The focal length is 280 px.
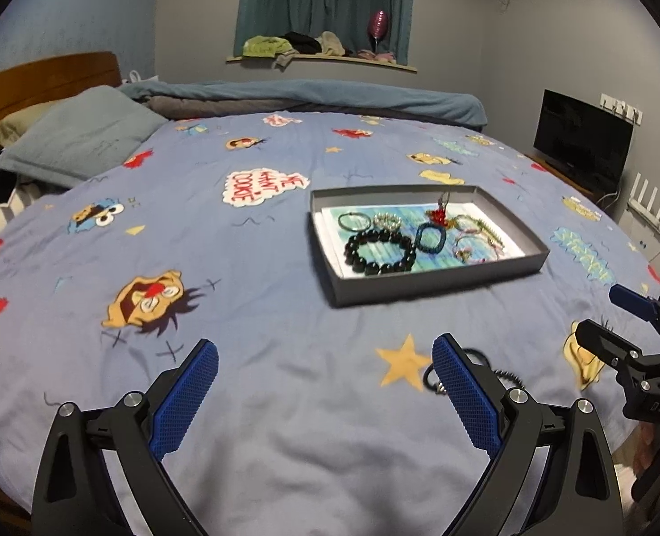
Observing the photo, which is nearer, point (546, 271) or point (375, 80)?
point (546, 271)

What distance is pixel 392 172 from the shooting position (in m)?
0.530

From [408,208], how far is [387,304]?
213 mm

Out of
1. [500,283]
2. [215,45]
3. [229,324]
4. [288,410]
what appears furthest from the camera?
[215,45]

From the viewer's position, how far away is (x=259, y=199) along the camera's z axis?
16.06 inches

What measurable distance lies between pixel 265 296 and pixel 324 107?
1.103m

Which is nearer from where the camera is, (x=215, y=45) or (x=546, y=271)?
(x=546, y=271)

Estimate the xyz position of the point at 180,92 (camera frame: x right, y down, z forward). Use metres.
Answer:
(-0.674, -0.790, 0.915)

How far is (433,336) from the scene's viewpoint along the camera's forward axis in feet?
0.740

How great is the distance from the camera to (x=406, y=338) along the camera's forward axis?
0.224m

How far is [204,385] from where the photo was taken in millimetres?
89

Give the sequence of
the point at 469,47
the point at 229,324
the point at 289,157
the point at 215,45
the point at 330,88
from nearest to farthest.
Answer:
1. the point at 229,324
2. the point at 289,157
3. the point at 330,88
4. the point at 215,45
5. the point at 469,47

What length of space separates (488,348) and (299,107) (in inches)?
46.59

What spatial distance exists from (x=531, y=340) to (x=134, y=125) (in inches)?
46.71

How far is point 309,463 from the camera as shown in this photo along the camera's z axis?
146 millimetres

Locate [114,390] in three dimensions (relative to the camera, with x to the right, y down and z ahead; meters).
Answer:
(-0.171, 0.099, 0.153)

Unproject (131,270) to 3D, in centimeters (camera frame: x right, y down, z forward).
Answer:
(-23.7, 0.4, 26.6)

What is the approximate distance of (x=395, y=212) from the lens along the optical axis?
39.6cm

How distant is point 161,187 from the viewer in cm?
43.1

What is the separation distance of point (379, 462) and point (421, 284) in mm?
165

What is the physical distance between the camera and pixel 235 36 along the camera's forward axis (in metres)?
1.526

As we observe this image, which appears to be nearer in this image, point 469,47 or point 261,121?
point 261,121

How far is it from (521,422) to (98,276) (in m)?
0.393
